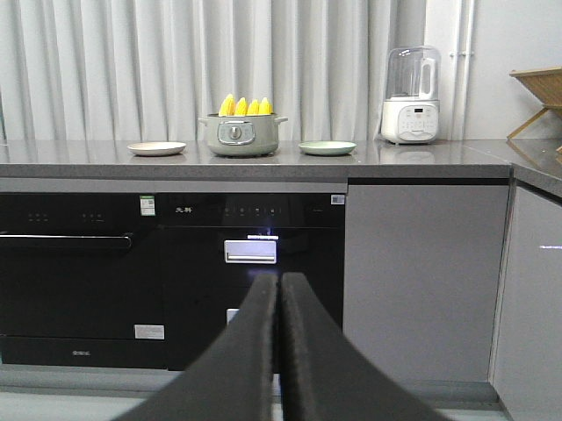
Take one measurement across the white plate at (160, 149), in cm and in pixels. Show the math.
Real size ≈ 17.2 cm
Opposite edges: (129, 149), (183, 149)
Apparent size = 183 − 129 = 54 px
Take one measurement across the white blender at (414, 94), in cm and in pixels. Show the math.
Real size ≈ 20.8 cm
Opposite edges: (385, 94), (436, 95)
Apparent size = √((436 − 385)² + (95 − 94)²) = 51 px
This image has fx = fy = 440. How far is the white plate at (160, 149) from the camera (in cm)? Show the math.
Distance from the camera = focal length × real size / apparent size = 440 × 17.2 / 54 = 140.1 cm
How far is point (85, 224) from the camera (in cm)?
136.8
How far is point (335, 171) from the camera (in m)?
1.269
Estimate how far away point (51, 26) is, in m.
1.867
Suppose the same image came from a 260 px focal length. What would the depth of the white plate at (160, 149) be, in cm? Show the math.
Distance from the camera = focal length × real size / apparent size = 260 × 17.2 / 54 = 82.8 cm
